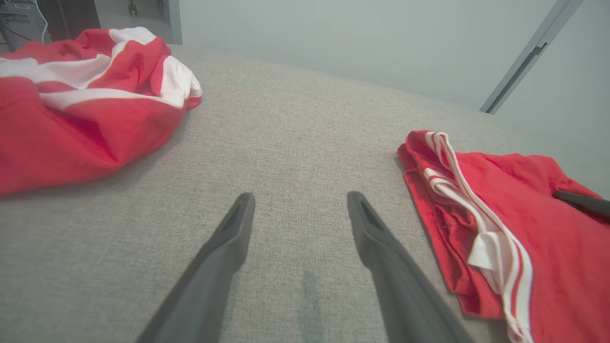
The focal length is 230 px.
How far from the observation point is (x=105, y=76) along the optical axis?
0.572 ft

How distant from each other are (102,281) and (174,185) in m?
0.069

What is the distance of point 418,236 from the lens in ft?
0.582

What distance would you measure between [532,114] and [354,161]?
0.958 m

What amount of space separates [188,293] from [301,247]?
3.79 inches

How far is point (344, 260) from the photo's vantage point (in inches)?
6.09

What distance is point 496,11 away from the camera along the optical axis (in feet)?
1.904

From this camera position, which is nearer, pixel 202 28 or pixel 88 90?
pixel 88 90

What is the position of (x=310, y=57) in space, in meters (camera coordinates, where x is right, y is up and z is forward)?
(0.013, 0.366, 0.675)

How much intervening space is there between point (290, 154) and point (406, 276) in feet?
0.518

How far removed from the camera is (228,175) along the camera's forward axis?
0.586 ft

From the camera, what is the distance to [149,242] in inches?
5.38

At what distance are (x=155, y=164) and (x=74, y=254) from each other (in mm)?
73

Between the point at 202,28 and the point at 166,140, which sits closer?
the point at 166,140

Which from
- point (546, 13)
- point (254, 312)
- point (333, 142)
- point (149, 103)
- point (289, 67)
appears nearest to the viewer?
point (254, 312)

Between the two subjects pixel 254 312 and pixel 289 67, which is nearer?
pixel 254 312

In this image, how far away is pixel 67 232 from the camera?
13.0 centimetres

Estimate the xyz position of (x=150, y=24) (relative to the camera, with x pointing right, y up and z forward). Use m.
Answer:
(-1.131, 1.167, 1.647)

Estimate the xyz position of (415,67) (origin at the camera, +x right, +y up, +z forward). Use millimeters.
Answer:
(328, 344, 687)

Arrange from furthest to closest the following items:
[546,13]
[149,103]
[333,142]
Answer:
[546,13] > [333,142] > [149,103]

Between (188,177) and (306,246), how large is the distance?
9.8 cm

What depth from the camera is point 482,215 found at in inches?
6.36

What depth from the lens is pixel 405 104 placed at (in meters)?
0.352
